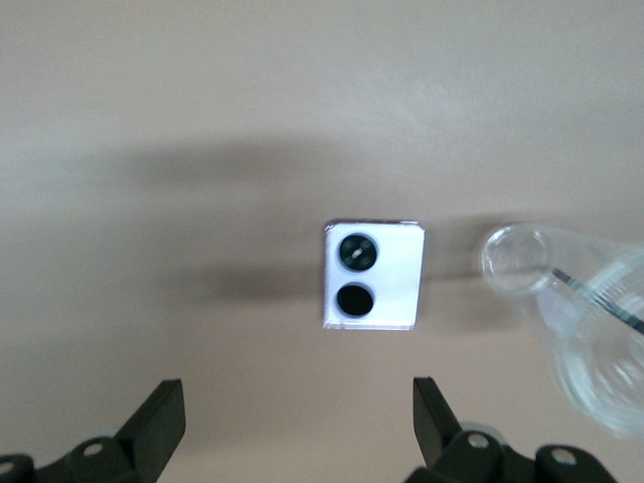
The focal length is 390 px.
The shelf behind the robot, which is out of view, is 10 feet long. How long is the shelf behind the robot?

The shelf behind the robot is 10 feet long.

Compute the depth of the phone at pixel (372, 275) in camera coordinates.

It's 317 millimetres away.

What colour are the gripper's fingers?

Black

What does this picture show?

Two black gripper fingers reach over a plain beige surface holding a small pale object with two dark circles and a clear, see-through container.

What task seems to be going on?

Possibly reaching for an object

